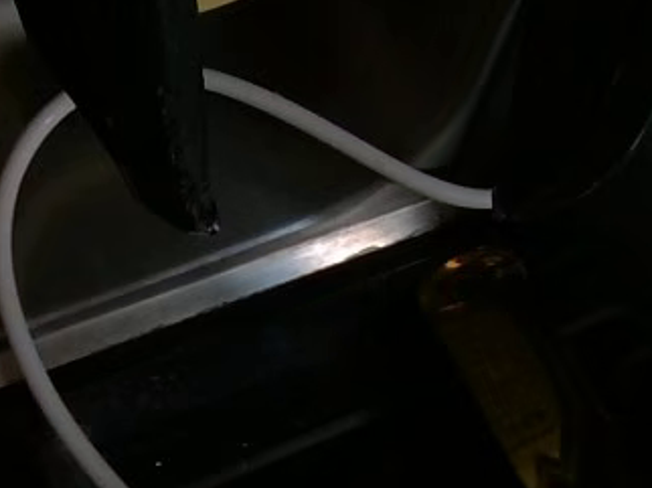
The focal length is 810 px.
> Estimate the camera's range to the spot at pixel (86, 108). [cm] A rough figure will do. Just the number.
8
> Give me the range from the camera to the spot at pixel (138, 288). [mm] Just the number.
417
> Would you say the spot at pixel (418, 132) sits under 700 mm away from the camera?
Yes
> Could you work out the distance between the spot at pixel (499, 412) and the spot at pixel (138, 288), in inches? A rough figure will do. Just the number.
9
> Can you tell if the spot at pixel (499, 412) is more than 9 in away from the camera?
Yes
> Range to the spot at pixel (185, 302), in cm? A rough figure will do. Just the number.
43
